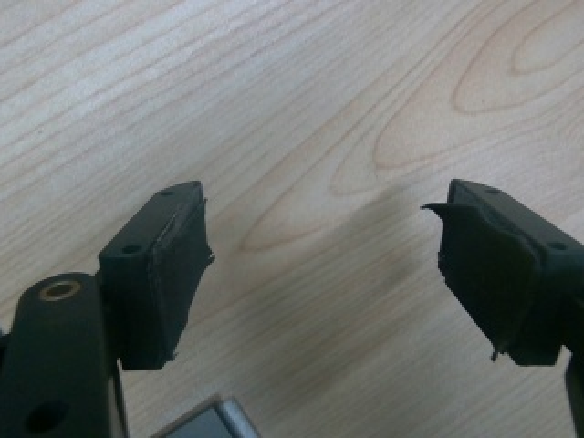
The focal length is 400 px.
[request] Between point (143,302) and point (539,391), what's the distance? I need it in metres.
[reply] Roughly 0.120 m in a straight line.
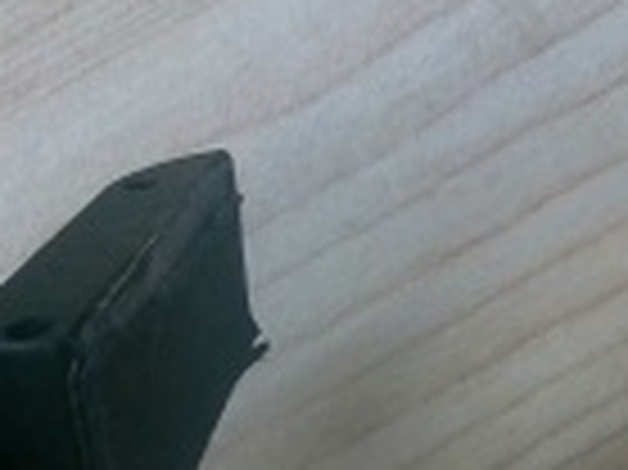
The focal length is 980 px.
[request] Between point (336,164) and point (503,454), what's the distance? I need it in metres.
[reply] Roughly 0.043 m in a straight line.
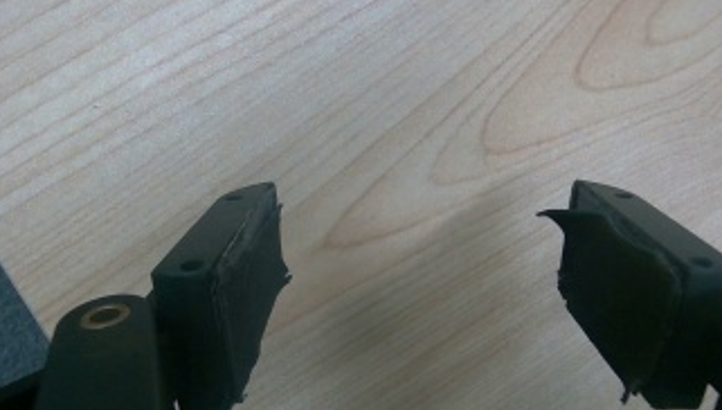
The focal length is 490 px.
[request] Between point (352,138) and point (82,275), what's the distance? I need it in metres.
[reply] Roughly 0.077 m in a straight line.
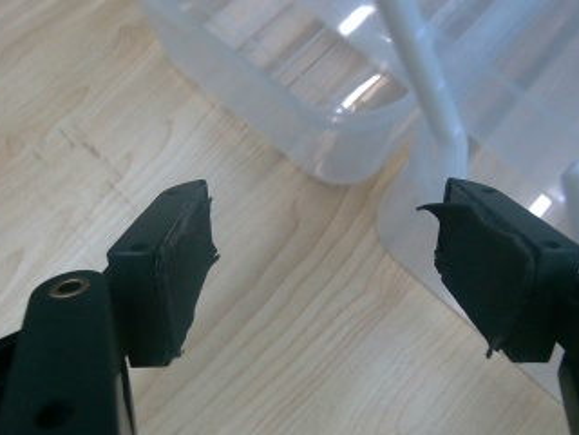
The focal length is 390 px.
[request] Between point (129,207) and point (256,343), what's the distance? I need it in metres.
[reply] Roughly 0.111 m in a straight line.
